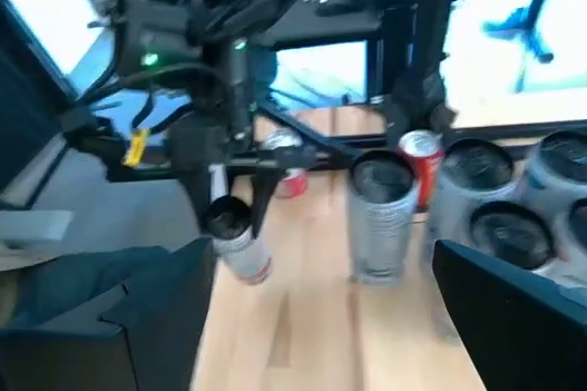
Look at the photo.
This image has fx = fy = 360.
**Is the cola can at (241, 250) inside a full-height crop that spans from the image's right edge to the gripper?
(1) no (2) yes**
1

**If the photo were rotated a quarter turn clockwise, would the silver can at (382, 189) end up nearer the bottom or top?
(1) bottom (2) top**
1

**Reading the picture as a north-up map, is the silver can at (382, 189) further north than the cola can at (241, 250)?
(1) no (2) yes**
2

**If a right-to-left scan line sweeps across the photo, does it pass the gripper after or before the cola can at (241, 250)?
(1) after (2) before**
2

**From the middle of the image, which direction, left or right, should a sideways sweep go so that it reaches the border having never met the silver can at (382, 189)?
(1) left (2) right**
1

